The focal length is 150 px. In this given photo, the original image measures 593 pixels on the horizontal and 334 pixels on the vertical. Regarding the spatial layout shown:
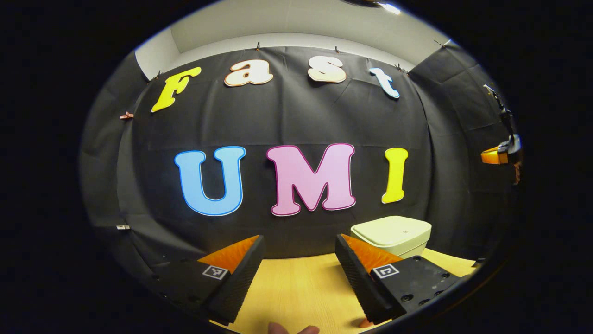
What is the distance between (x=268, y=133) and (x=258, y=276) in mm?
701

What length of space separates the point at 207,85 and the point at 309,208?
0.832 metres

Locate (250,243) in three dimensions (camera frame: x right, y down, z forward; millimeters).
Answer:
(-43, 80, 122)

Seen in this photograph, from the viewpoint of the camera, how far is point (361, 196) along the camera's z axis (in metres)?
0.595

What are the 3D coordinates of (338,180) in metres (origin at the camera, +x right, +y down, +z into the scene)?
(0.174, 0.047, 0.586)

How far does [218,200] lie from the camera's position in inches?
21.63

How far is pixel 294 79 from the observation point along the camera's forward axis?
1.917 feet

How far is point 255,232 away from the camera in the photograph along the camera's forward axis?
574mm

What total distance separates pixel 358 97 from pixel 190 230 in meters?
1.114

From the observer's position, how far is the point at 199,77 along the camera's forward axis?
525 millimetres

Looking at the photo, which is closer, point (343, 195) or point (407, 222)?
point (407, 222)

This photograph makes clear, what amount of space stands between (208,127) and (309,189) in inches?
20.89

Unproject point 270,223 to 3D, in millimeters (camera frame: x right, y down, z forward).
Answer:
(-104, 250, 576)

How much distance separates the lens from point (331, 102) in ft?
1.932

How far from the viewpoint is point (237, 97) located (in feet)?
1.837

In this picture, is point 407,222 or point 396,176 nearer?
point 407,222

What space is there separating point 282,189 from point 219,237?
1.332 feet

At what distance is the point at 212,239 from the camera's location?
563 mm

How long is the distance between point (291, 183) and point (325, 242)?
1.161 ft

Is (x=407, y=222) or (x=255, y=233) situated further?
(x=255, y=233)

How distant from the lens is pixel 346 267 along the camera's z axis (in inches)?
3.72
